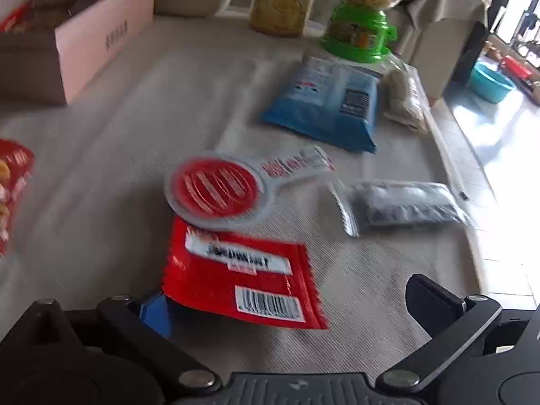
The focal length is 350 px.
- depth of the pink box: 206 mm
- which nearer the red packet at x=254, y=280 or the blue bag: the red packet
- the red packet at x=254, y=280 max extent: 69 mm
